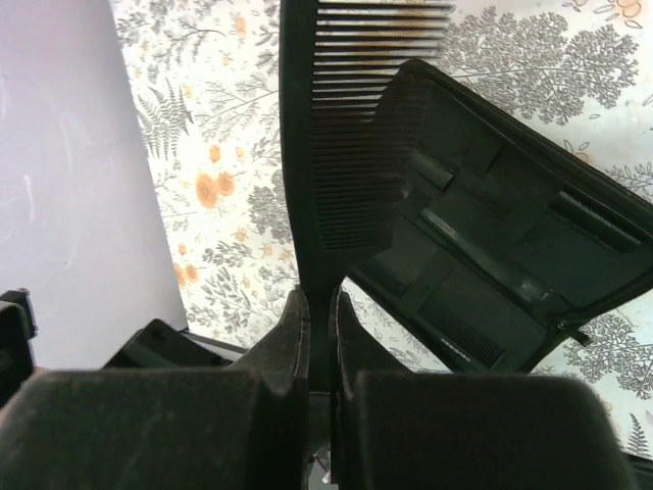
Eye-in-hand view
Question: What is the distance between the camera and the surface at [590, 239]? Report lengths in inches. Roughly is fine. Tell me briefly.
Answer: In this image, the depth of the surface at [590, 239] is roughly 10 in.

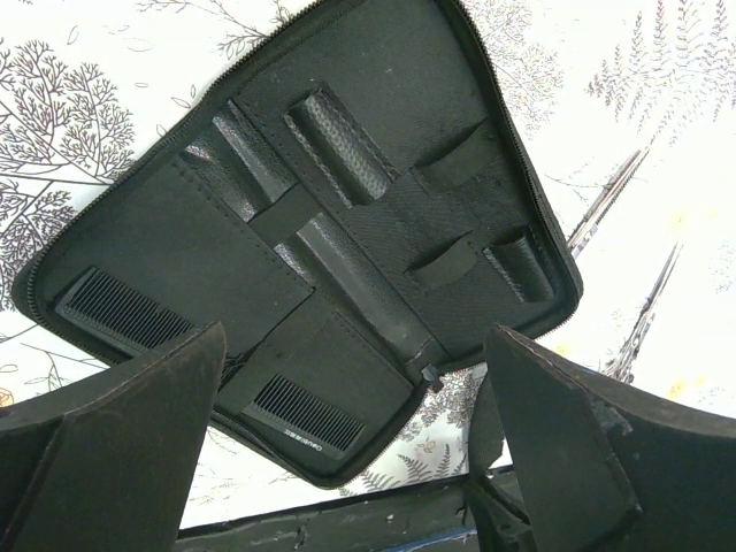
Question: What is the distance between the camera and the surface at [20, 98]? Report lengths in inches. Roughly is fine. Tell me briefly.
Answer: In this image, the depth of the surface at [20, 98] is roughly 6 in.

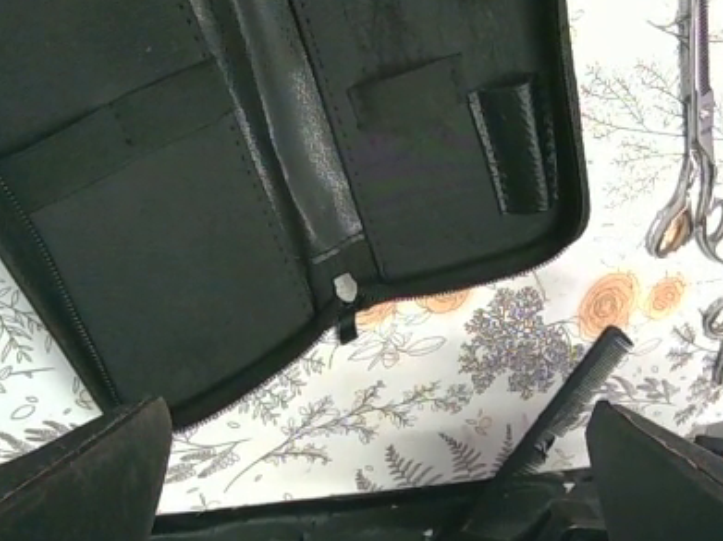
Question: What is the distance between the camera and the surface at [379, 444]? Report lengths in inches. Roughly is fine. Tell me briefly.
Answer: In this image, the depth of the surface at [379, 444] is roughly 14 in.

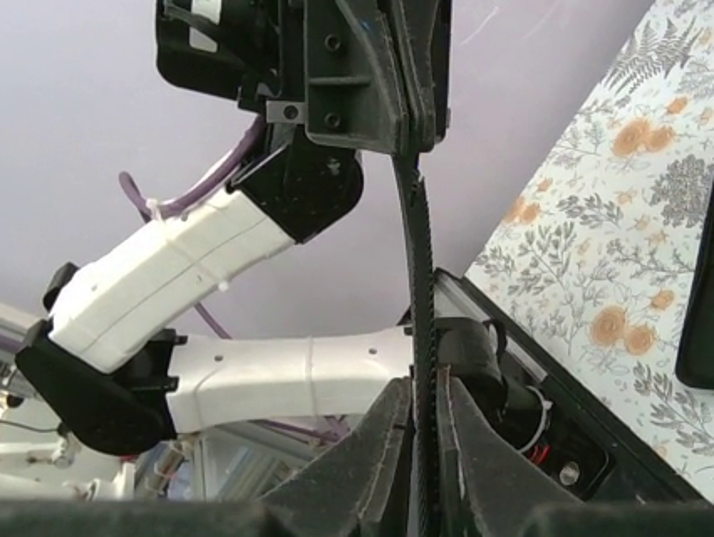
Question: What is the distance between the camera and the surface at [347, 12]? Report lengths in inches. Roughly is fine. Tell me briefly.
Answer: In this image, the depth of the surface at [347, 12] is roughly 9 in.

